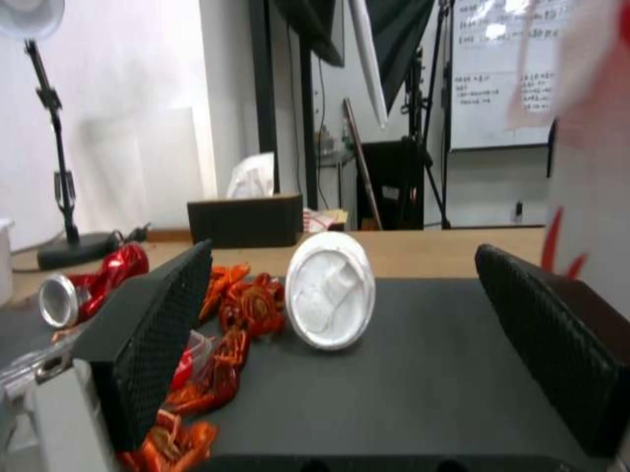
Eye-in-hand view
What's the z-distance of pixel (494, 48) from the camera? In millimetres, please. 2182 millimetres
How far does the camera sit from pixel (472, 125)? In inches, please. 90.3 inches
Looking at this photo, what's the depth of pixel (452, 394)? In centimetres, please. 25.3 centimetres
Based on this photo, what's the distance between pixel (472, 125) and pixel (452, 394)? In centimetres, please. 238.9 centimetres
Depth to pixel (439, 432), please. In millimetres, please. 222 millimetres
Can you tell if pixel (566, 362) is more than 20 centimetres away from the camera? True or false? false
